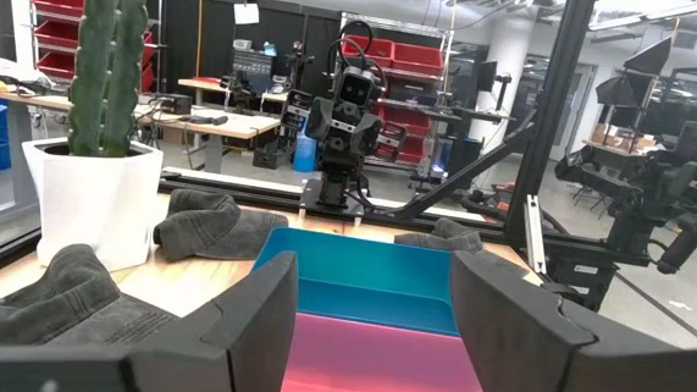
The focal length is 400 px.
depth of the spot at pixel (175, 112)	2.3 m
the spot at pixel (410, 165) distance from the spot at pixel (175, 112)	2.2 m
the spot at pixel (187, 143) distance from lens	2.9 m
